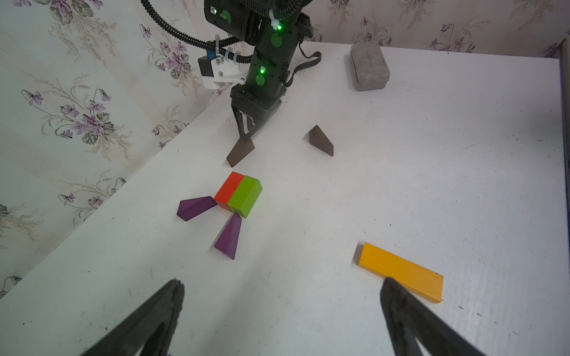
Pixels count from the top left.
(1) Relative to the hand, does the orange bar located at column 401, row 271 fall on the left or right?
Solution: right
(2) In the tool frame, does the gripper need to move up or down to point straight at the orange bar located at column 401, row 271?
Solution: down
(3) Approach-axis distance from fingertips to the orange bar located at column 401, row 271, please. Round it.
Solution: about 11 centimetres
